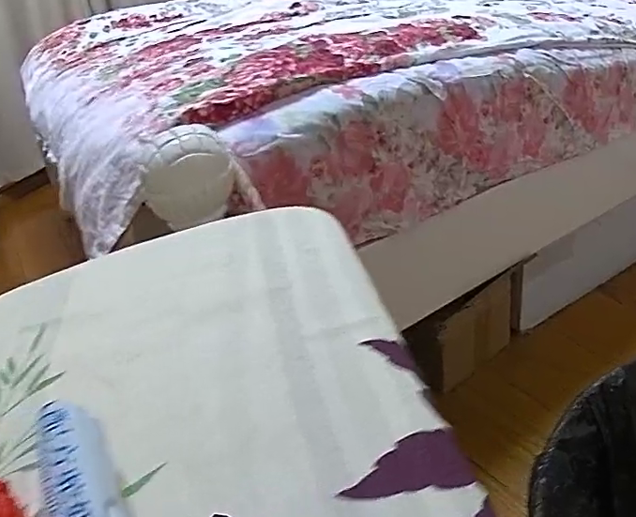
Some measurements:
Guess how far the point at (314,84) is from the lens. ~68.0 centimetres
What is the distance between the camera and the point at (244,194)? ~59.1 centimetres
62 centimetres: is the point at (157,274) farther than that from the camera? Reply YES or NO. NO
From where this photo was taken, how far away is the point at (6,101)? ~242.8 centimetres
